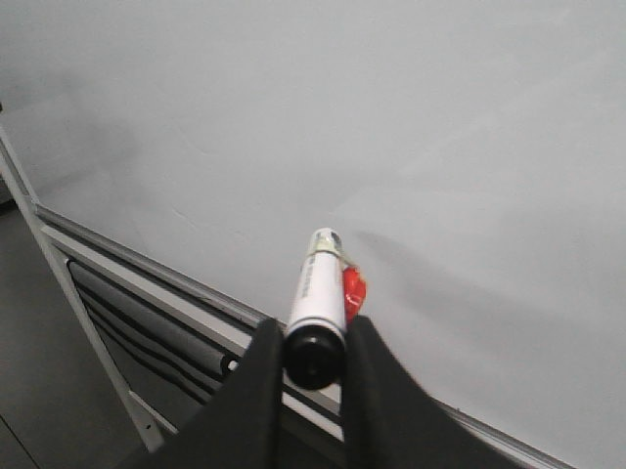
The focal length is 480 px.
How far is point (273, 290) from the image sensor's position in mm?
368

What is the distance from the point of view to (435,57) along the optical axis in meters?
0.197

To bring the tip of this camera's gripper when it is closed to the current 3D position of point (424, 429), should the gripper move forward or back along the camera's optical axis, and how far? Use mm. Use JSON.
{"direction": "back", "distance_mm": 48}

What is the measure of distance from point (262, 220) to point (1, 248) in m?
0.749

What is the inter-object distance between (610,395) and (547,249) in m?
0.076

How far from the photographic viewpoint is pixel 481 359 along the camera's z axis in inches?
10.15

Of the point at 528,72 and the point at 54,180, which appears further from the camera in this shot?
the point at 54,180

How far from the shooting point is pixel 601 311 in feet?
0.661

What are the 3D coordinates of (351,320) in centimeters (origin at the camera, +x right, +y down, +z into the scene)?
(0.8, 2.2, 11.1)

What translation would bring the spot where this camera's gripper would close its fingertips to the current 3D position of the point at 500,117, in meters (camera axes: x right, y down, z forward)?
(0.072, -0.074, 0.074)

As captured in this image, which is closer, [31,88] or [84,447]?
[31,88]

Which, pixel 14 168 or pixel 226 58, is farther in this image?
pixel 14 168

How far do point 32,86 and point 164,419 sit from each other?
603 mm

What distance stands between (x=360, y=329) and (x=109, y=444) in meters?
1.283

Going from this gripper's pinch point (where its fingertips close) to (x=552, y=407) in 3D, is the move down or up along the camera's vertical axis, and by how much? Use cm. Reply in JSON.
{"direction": "down", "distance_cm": 6.0}

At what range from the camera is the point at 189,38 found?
292 millimetres

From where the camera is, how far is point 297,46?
0.787 ft

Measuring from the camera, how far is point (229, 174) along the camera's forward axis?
0.331m

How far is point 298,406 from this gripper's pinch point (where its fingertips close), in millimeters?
361

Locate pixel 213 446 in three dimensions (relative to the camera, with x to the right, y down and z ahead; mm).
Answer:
(-14, 30, 66)

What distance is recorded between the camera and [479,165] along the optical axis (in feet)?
0.676

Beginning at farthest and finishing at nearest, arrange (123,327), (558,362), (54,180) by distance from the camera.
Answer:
(123,327)
(54,180)
(558,362)

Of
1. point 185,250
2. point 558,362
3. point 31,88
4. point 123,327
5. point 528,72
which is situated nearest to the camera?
point 528,72

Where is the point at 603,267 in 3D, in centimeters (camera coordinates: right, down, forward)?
(11.4, 1.7, 19.2)

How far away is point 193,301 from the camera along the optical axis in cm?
51.3

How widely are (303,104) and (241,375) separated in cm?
19.2

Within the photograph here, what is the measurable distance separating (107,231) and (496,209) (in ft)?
1.559
